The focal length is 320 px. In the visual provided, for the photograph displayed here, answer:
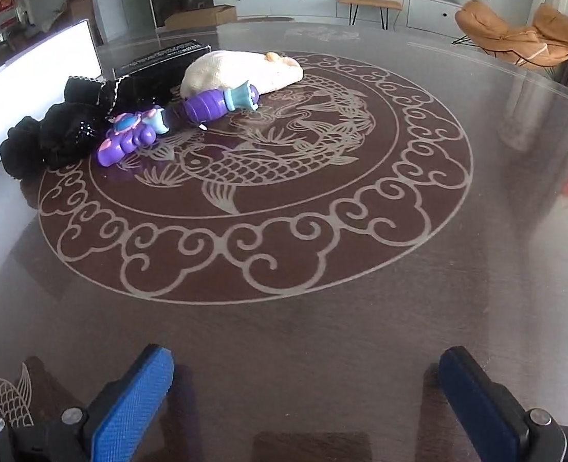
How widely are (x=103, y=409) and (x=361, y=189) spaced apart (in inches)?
6.07

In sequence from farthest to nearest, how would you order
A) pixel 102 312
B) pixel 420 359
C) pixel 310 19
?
pixel 310 19 → pixel 102 312 → pixel 420 359

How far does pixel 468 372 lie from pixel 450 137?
18.0cm

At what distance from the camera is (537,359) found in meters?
0.096

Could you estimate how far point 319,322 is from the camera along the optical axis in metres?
0.120

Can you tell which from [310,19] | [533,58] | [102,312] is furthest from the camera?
[310,19]

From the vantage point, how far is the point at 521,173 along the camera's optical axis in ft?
0.577

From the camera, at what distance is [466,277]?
0.127m

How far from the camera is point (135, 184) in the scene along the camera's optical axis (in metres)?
0.187

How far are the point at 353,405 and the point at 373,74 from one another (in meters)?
0.294

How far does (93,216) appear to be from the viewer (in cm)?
17.1

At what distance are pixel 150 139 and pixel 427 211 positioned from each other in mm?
186

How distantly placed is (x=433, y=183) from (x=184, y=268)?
5.65 inches

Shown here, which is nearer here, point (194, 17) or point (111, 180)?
point (111, 180)

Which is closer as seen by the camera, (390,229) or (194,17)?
(390,229)

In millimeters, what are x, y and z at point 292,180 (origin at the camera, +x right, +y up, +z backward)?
(4, 28, -176)

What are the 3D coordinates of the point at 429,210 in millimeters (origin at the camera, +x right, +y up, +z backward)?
(77, 12, -155)

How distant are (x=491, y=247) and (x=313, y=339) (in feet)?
0.339

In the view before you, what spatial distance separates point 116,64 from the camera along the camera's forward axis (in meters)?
0.414

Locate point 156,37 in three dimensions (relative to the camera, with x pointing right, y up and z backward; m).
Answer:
(-0.260, 0.391, -0.510)

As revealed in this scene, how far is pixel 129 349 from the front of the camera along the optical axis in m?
0.116

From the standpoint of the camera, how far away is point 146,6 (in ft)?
11.194
